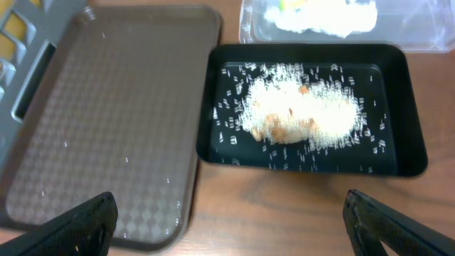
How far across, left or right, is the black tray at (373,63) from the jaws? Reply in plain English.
Just about 221 millimetres right.

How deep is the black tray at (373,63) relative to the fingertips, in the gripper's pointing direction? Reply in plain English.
About 283 millimetres along the axis.

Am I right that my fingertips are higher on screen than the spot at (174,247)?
Yes.

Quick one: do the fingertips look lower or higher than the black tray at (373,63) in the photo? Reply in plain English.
In the photo, the fingertips appear lower than the black tray at (373,63).

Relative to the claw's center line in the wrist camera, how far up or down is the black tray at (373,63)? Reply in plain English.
A correction of 15 millimetres up.

